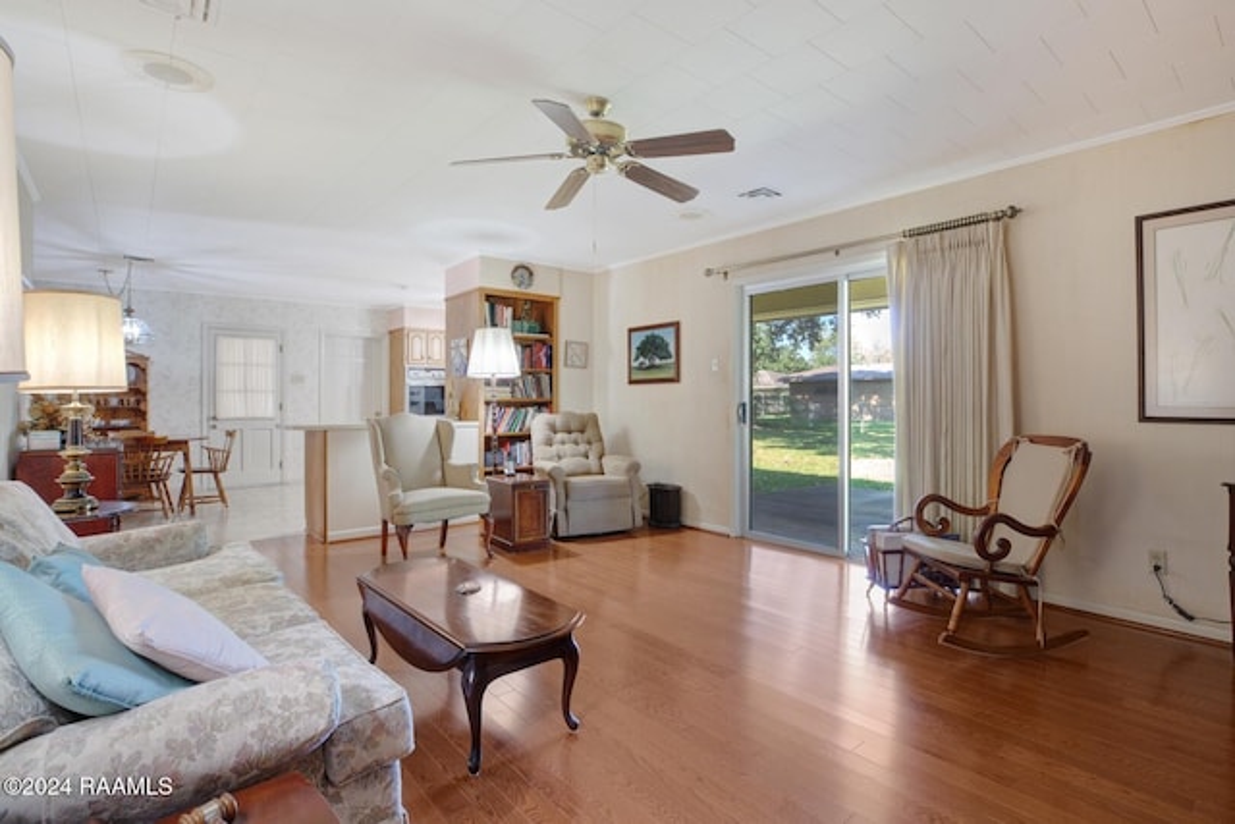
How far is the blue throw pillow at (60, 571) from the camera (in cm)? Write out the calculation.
Edge pixels: (28, 569), (93, 603)
True size ≈ 19.1 cm
Size in the image = √((93 - 28)² + (603 - 569)²) = 73 px
Focal length ≈ 600 px
Depth = focal length · true size / size in the image = 600 · 19.1 / 73 = 157.0 cm
